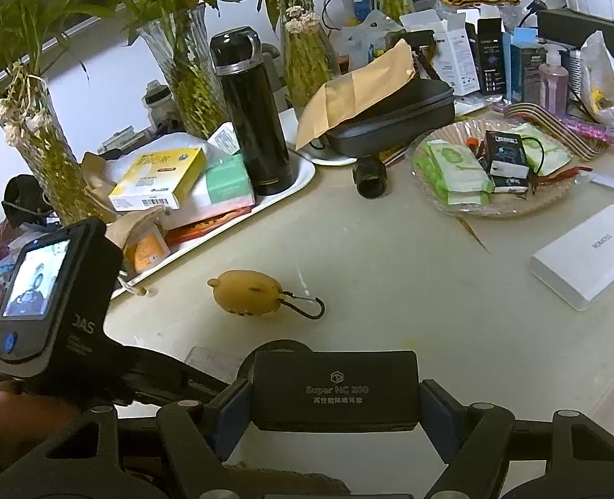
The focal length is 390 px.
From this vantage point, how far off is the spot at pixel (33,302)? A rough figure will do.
Around 16 centimetres.

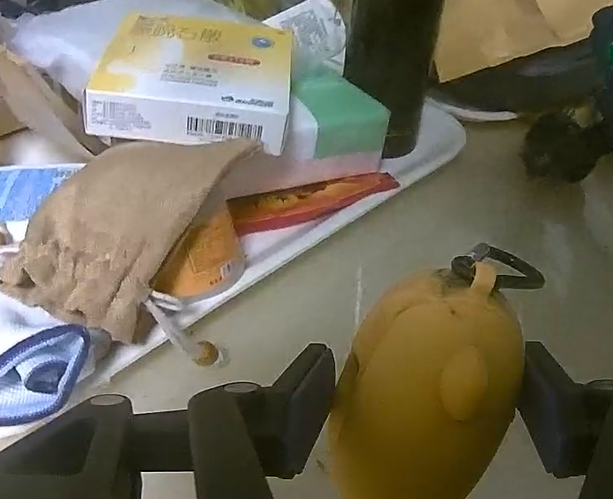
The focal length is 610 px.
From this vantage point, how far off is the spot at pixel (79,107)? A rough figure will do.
Around 34 centimetres.

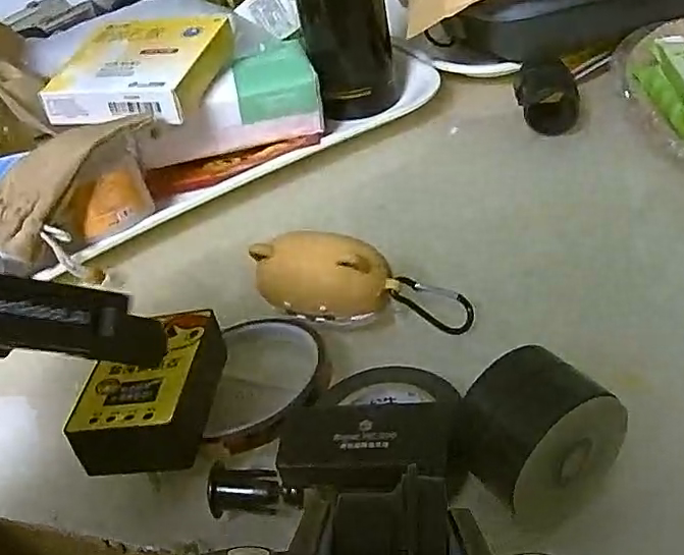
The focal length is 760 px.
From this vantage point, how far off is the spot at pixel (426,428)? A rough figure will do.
Around 29 centimetres.

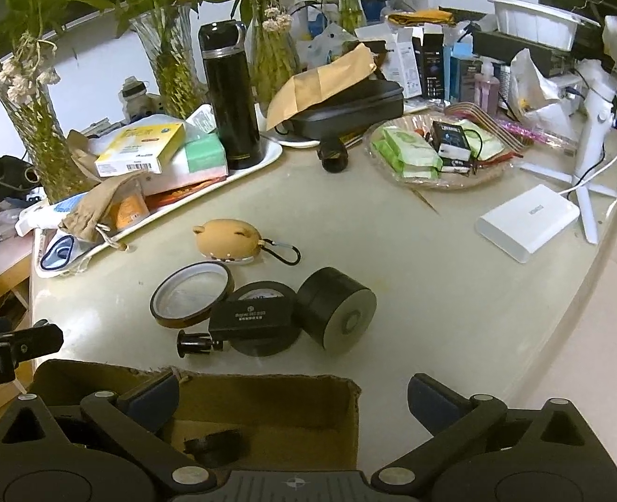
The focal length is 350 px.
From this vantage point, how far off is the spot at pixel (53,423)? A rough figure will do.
Around 6 centimetres.

